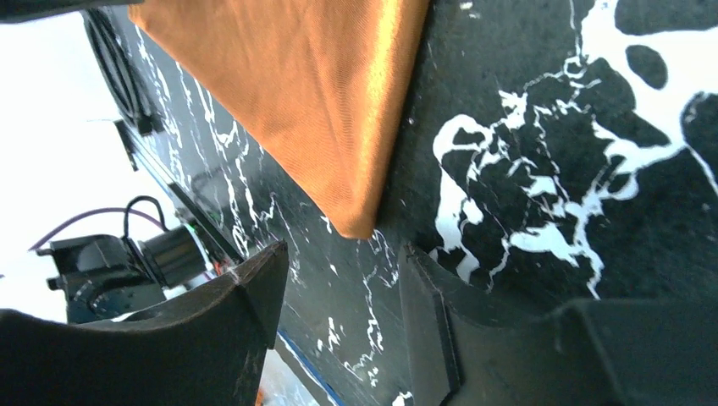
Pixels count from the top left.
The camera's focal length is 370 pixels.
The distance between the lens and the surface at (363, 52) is 11.9 centimetres.
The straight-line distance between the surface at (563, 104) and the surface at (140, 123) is 44.1 centimetres.
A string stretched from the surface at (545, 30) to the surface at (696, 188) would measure 4.5 centimetres.
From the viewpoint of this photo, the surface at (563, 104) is 8.5 centimetres away.
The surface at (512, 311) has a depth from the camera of 7.9 centimetres.
